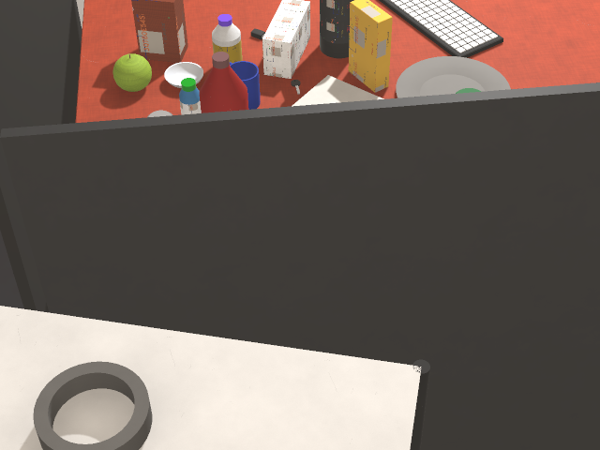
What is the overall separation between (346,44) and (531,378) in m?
0.83

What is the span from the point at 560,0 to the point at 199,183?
1.29m

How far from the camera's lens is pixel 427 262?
5.894 feet

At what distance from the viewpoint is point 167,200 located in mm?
1632

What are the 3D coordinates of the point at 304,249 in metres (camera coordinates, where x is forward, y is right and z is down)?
(1.743, 0.007, 0.041)

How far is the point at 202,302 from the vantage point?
5.933 feet

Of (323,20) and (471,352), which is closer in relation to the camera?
(471,352)

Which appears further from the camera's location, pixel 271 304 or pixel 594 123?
pixel 271 304

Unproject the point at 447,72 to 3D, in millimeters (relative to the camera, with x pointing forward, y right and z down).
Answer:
(2319, 325, -336)

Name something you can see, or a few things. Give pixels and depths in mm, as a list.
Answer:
- bottle [227, 38]: 2264 mm

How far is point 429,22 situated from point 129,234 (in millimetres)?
1070

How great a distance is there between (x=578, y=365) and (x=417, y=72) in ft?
2.36

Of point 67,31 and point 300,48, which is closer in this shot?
point 300,48

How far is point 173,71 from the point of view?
232.4cm

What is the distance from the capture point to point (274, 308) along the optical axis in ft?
6.04

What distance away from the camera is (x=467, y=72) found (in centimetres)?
231.5

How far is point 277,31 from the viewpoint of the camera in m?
2.28

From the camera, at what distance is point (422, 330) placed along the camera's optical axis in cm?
192.7
